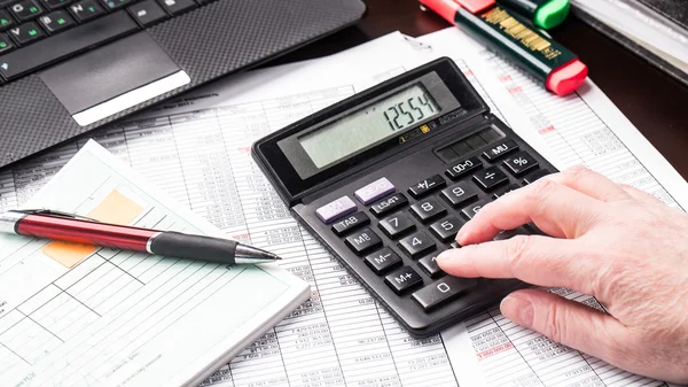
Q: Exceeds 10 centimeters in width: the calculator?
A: yep
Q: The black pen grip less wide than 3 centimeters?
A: yep
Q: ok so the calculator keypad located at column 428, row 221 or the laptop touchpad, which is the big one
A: calculator keypad
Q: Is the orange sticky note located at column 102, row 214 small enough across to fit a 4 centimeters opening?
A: yep
